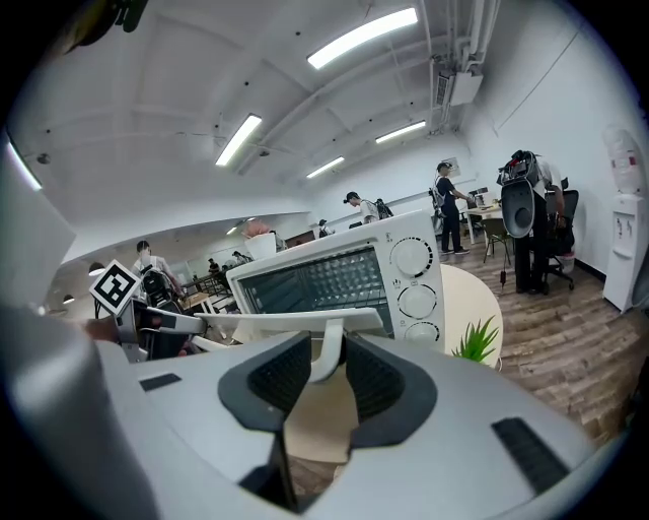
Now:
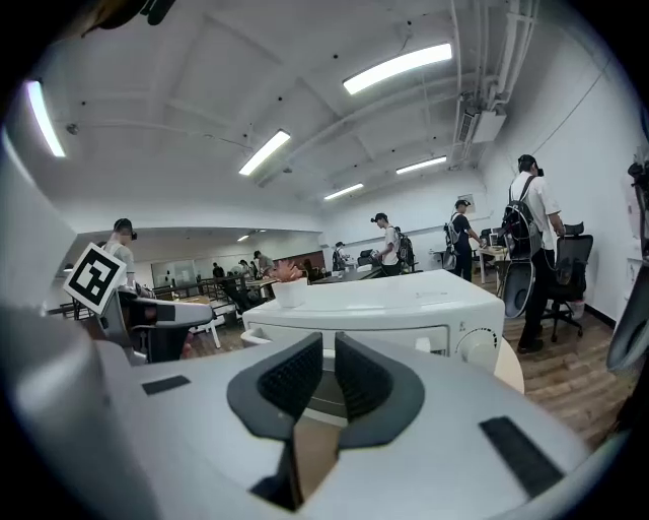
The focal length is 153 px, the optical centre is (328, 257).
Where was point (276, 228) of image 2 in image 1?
[262, 214]
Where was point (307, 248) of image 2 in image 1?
[298, 230]
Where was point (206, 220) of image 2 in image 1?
[191, 218]
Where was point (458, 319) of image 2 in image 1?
[384, 231]
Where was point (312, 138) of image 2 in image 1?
[285, 118]
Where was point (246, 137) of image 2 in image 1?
[218, 127]
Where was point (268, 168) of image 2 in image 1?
[244, 154]
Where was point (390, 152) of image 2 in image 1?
[368, 122]
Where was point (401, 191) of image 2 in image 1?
[383, 161]
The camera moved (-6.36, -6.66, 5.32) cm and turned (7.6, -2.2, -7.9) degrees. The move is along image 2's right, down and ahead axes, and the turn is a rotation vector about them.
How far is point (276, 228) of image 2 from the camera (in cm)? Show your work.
Match in image 1: (262, 214)
Lens distortion: small
With the camera's turn undone = (262, 214) rotated by (-7.6, 2.2, 7.9) degrees = (276, 228)
Disparity in x = 276 - 276 = 0 px, too small to triangulate
Depth ≈ 418.9 cm
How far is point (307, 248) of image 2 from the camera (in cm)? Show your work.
Match in image 1: (298, 230)
Lens distortion: small
With the camera's turn undone = (298, 230) rotated by (-7.6, 2.2, 7.9) degrees = (307, 247)
Disparity in y = 247 - 248 = -1 px, too small to triangulate
Depth ≈ 582.8 cm
